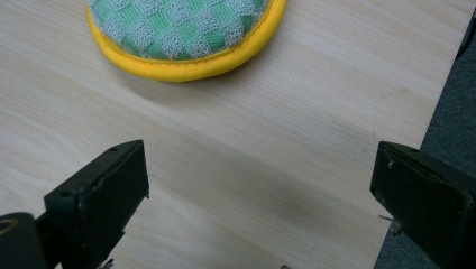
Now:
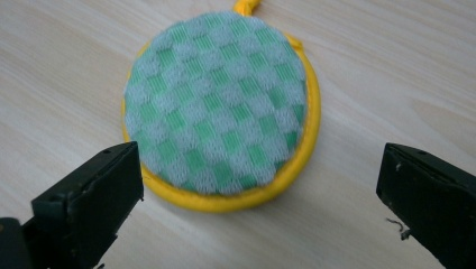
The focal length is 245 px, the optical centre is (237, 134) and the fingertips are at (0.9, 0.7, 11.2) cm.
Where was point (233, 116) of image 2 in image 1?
out of view
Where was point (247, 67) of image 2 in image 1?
out of view
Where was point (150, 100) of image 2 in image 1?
out of view
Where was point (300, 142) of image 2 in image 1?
[268, 6]
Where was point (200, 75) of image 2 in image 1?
out of view
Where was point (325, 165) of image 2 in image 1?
[296, 41]
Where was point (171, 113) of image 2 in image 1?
out of view
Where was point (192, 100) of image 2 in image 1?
out of view
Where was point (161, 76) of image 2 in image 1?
out of view
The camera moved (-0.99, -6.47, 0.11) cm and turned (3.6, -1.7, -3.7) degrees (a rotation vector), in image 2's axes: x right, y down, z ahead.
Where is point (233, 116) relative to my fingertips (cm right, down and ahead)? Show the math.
Same point in image 1: out of view, so can't triangulate
Depth by eye ≈ 12.7 cm
Right of the camera = (x - centre x) × depth / focal length = (233 - 237) × 12.7 / 245 = -0.2 cm
Down from the camera = (y - centre y) × depth / focal length = (116 - 134) × 12.7 / 245 = -0.9 cm
From the fingertips = (right, down, depth) - fingertips = (-0.2, -0.9, 12.7) - (0.9, 0.7, 11.2) = (-1.1, -1.6, 1.5) cm
Between the fingers? no
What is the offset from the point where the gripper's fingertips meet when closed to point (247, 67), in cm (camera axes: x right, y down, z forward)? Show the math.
Same point in image 1: out of view, so can't triangulate
Depth by eye ≈ 13.1 cm
Right of the camera = (x - centre x) × depth / focal length = (247 - 237) × 13.1 / 245 = 0.5 cm
Down from the camera = (y - centre y) × depth / focal length = (67 - 134) × 13.1 / 245 = -3.6 cm
From the fingertips = (right, down, depth) - fingertips = (0.5, -3.6, 13.1) - (0.9, 0.7, 11.2) = (-0.4, -4.3, 1.9) cm
Between the fingers? no
